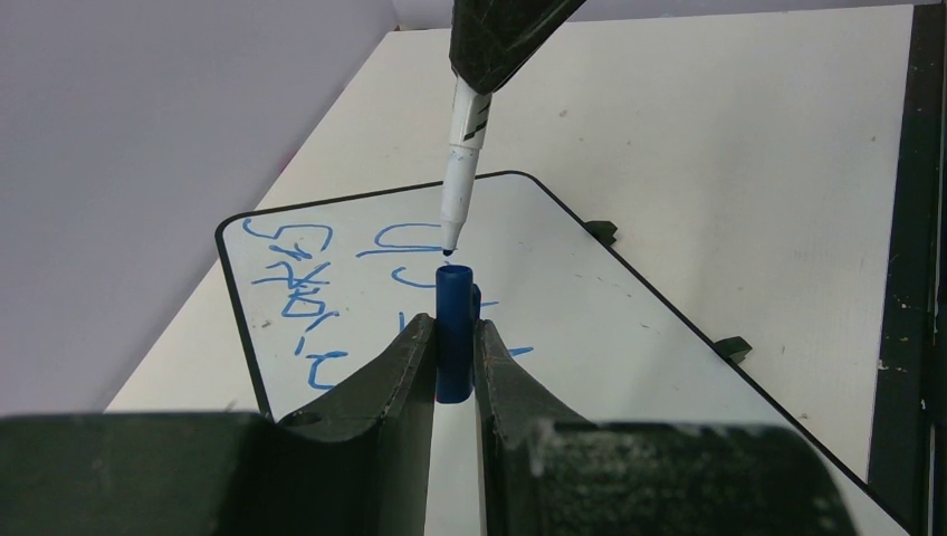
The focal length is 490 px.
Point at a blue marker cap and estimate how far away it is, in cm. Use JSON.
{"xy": [455, 276], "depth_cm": 13.9}
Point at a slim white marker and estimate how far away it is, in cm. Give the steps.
Location: (471, 105)
Edges: (449, 253), (473, 91)
Size in pixels = sqrt((473 - 449)^2 + (253 - 91)^2) = 164 px
Actual size ≈ 4.5 cm
Distance = focal length * actual size / size in pixels = 490 * 4.5 / 164 = 13.4 cm
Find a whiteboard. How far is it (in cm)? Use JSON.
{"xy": [333, 261], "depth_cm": 36.0}
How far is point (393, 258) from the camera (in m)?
0.372
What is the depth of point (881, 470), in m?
0.305
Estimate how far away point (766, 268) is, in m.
0.396
